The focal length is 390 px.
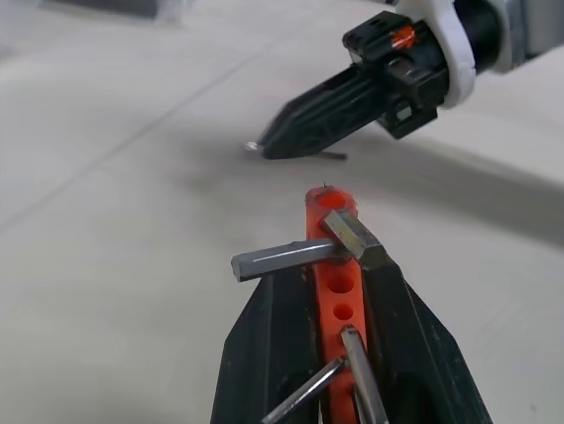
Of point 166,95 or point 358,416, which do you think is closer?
point 358,416

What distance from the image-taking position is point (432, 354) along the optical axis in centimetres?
6.0

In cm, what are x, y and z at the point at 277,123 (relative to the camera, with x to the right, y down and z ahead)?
(-0.3, -4.8, 21.6)

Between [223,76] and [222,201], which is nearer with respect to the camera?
[222,201]

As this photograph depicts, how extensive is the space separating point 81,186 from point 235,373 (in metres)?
0.20

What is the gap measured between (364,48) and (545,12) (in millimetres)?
85

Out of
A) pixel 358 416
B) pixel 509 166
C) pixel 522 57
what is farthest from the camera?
pixel 509 166

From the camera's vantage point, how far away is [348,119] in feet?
0.67

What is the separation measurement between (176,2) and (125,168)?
260 mm

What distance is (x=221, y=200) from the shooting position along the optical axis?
0.22m

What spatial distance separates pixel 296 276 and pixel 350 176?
0.18 m

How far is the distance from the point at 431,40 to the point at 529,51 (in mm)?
52

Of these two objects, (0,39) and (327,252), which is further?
(0,39)

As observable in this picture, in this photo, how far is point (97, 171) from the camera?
0.24 meters

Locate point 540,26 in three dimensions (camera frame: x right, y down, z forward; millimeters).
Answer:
(124, -89, 186)

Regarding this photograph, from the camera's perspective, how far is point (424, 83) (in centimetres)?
18.3

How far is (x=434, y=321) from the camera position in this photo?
0.216 feet

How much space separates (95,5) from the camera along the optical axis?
1.362 ft

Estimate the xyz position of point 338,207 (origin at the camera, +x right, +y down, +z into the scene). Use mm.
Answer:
(11, -1, 74)

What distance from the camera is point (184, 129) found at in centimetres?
27.7

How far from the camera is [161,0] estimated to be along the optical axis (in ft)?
1.33

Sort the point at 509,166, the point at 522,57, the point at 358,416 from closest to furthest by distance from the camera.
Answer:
1. the point at 358,416
2. the point at 522,57
3. the point at 509,166
